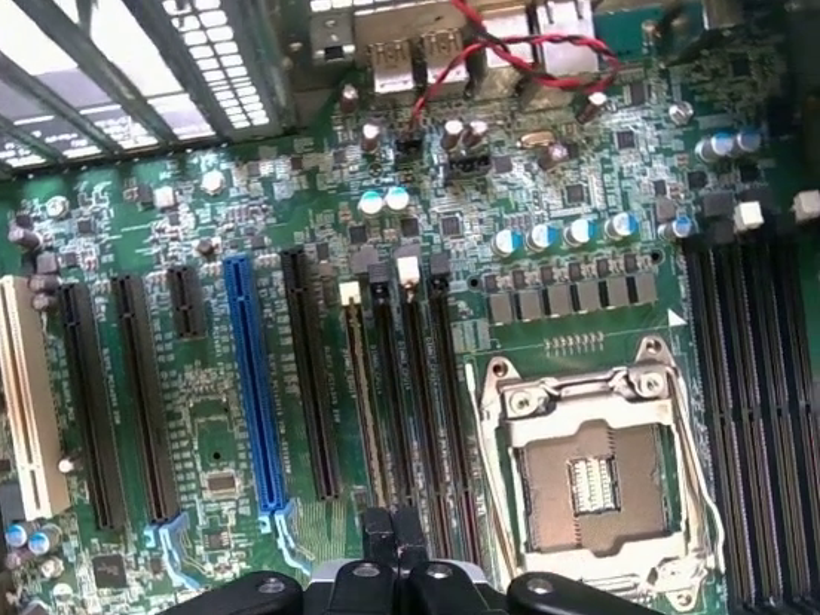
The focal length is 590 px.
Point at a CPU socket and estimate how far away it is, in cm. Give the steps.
Position in the image: (593, 480)
Opposite edges: (489, 497), (701, 469)
Apparent span = √((701 − 489)² + (497 − 469)²) = 214 px
Real span ≈ 7.7 cm
Distance from the camera = focal length × real span / apparent span = 590 × 7.7 / 214 = 21.2 cm
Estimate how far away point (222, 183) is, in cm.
21.2
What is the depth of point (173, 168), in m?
0.213
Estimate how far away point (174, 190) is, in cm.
21.2
